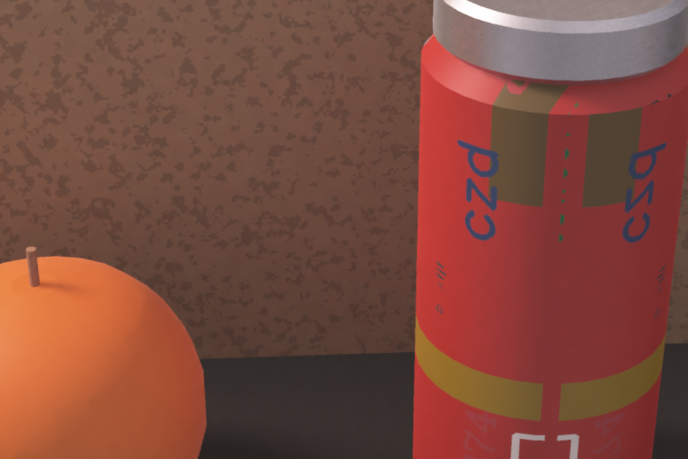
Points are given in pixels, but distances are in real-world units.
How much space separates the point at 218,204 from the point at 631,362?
5.70 inches

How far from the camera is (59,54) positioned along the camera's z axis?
447 mm

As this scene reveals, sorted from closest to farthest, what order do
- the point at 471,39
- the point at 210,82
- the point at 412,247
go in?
the point at 471,39 → the point at 210,82 → the point at 412,247

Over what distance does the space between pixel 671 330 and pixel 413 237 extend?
9.1cm

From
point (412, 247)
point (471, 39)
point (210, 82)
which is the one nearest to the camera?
point (471, 39)

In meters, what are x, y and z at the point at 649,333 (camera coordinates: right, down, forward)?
(0.075, 0.025, 0.386)

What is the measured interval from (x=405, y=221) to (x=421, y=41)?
2.32 inches

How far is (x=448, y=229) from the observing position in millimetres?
374

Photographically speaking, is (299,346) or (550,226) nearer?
(550,226)

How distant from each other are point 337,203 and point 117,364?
0.115 meters

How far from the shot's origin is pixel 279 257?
483 millimetres

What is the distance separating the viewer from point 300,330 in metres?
0.496

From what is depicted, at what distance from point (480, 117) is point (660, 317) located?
0.075 metres

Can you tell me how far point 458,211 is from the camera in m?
0.369

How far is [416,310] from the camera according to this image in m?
0.405

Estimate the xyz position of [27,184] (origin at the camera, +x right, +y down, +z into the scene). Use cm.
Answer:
(-9.4, -1.3, 46.7)

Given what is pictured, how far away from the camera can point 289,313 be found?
19.41 inches

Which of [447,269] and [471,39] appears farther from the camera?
[447,269]

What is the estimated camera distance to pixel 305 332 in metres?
0.497

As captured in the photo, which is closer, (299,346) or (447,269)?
(447,269)

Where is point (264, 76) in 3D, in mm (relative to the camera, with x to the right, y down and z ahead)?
(-23, -44, 454)

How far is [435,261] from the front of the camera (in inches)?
15.10

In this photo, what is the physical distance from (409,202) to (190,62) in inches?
3.12
